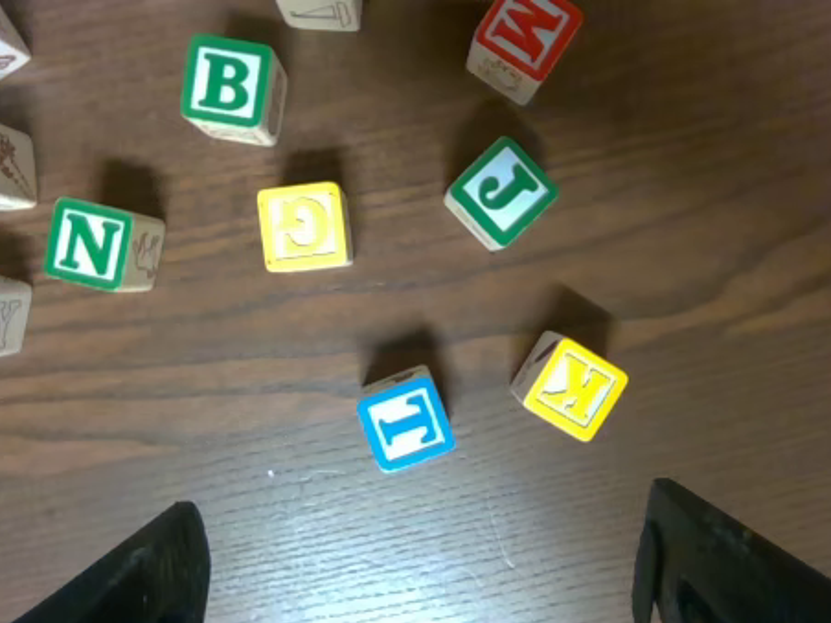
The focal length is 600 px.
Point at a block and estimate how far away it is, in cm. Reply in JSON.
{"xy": [502, 192], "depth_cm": 21.7}
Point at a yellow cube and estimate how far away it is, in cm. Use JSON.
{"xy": [302, 210], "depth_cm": 21.8}
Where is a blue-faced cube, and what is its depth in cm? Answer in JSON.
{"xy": [401, 407], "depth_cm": 22.3}
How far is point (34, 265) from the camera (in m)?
0.249
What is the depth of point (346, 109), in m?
0.244
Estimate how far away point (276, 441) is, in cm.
25.5
